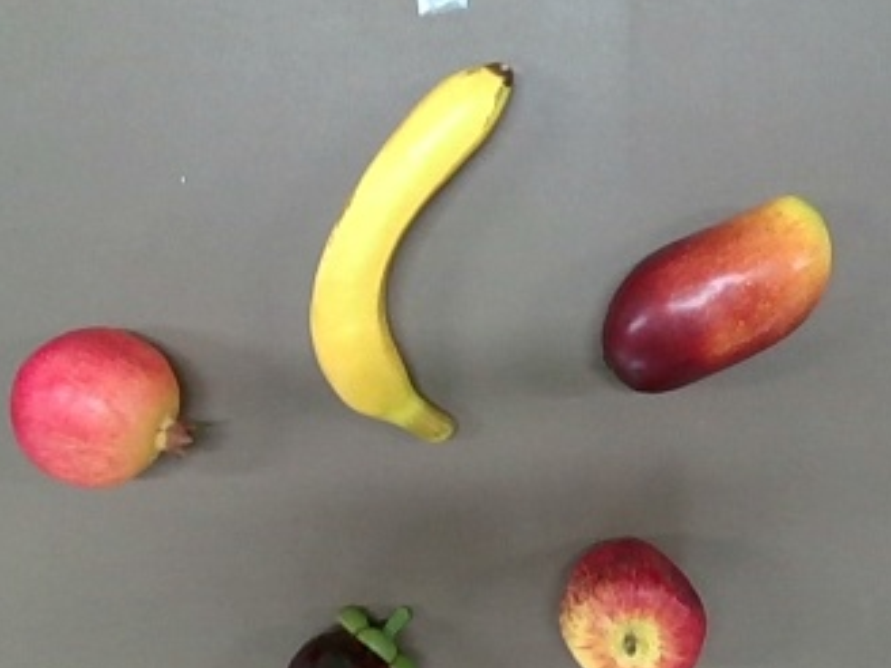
> If the round red-pink fruit at (x=101, y=408) were shoved straight away from the yellow banana, which way would it slide in the camera's view, right or left?
left
> If this image were shown on a transparent display and viewed from its back, is the red apple to the right or left of the round red-pink fruit at (x=101, y=408)?
left
> If the camera swivels sideways, in which direction, right or left, is the red apple lost before it is ever centred?
left
> Suppose the planner mirrors the frame horizontally. Which side, right or left, holds the red-yellow mango?
left
> If a line-scan sensor read this frame column by column starting from the left edge, which would it capture first, the red-yellow mango or the yellow banana?
the yellow banana
